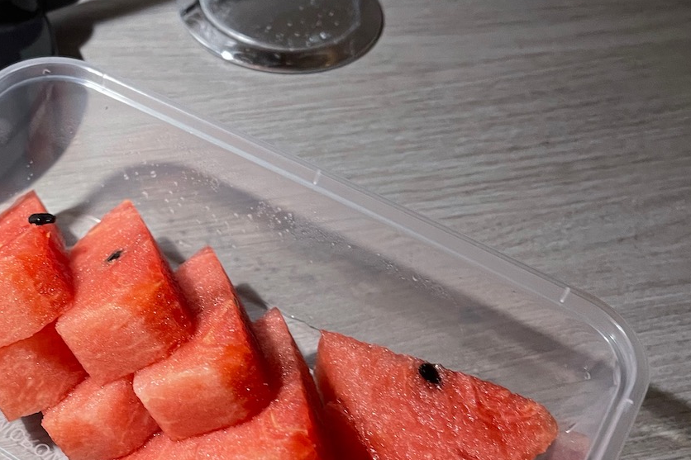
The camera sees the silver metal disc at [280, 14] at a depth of 39.7 cm.
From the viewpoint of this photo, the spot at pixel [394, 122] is 37.3 cm away.
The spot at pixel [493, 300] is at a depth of 30.5 cm.
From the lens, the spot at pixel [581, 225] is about 35.1 cm away.
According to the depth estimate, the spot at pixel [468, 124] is 37.5 cm from the camera.
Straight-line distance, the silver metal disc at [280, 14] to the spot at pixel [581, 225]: 11.1 cm.
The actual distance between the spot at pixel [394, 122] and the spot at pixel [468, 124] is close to 2.1 cm.
